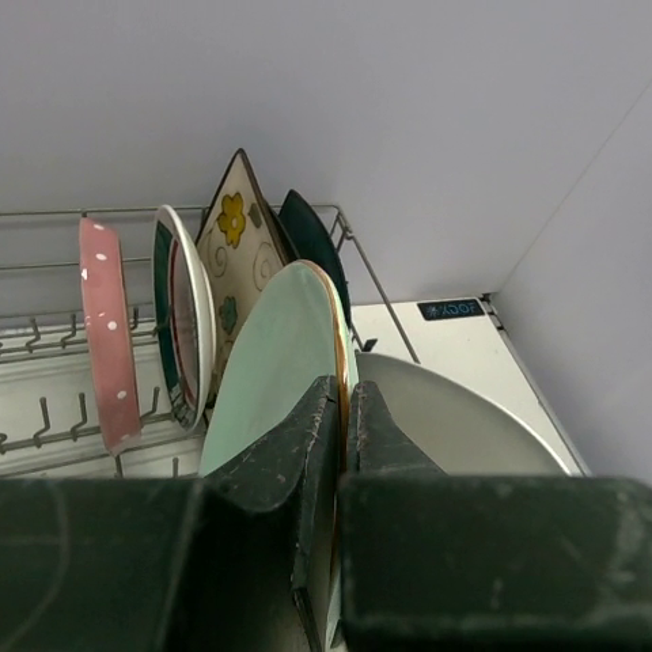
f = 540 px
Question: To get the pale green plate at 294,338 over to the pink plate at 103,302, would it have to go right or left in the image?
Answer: Left.

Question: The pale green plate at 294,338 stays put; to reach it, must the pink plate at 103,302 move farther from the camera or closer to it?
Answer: Closer.

